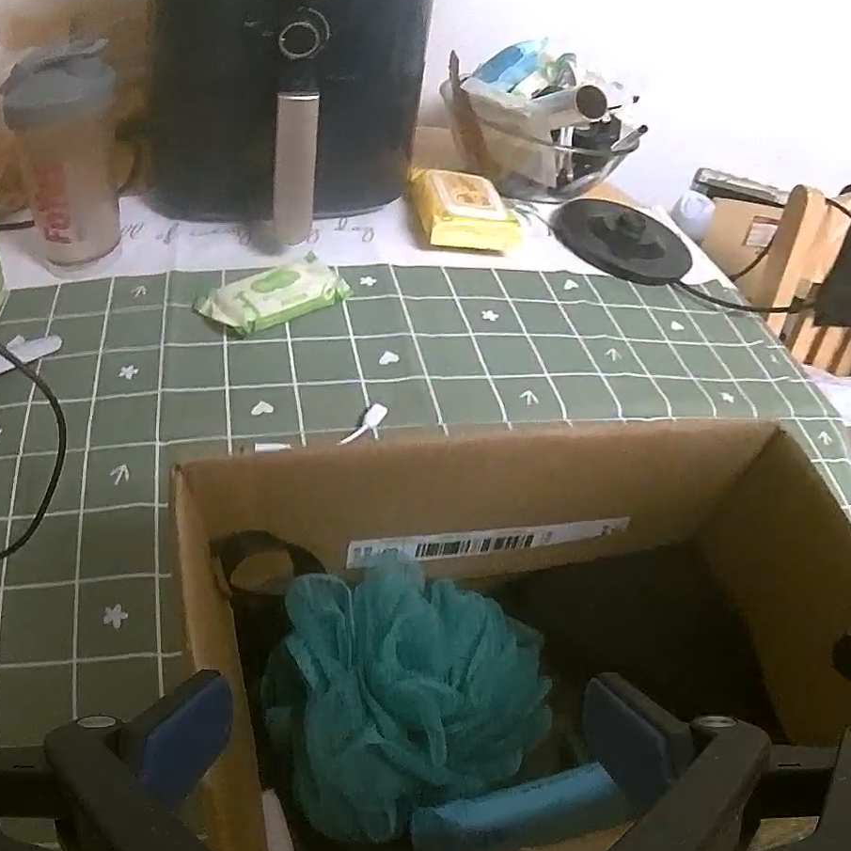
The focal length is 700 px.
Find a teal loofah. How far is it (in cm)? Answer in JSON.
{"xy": [407, 685], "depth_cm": 24.7}
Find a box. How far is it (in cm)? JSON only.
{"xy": [470, 478], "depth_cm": 26.2}
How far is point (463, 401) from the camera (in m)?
0.498
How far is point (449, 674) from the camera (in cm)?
26.0
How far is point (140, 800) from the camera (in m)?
0.074
